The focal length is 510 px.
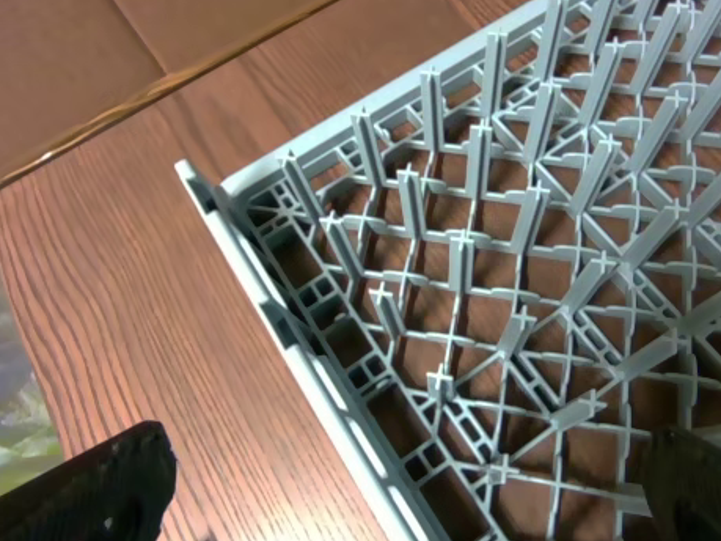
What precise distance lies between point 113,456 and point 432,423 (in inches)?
10.30

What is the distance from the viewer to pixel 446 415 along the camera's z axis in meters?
0.321

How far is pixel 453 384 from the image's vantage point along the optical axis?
12.69 inches

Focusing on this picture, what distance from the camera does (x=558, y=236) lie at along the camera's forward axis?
359mm

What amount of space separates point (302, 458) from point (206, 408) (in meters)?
0.079

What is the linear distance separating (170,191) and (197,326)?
0.126 m

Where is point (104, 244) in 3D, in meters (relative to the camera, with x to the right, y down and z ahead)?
(-0.209, -0.021, 0.435)

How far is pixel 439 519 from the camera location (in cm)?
30.1

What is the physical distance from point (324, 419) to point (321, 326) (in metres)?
0.115

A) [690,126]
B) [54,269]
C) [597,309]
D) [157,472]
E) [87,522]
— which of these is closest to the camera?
[87,522]

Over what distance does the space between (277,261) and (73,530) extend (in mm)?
321

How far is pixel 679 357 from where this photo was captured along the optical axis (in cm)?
30.9

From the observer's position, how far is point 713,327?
31.1 centimetres

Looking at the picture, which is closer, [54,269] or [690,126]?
[690,126]

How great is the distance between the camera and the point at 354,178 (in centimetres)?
39.6

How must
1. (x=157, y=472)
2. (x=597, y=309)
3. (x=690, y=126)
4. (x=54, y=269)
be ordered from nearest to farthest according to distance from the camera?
(x=157, y=472) < (x=597, y=309) < (x=690, y=126) < (x=54, y=269)

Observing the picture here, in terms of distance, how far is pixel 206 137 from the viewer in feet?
1.503

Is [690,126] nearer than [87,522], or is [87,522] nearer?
[87,522]

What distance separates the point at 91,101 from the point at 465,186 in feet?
1.097

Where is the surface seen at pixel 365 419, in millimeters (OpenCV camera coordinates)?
(4, 93, 319)

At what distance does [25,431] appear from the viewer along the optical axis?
0.492 metres

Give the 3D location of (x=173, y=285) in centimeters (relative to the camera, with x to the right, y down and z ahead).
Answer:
(-14.4, 1.2, 40.9)
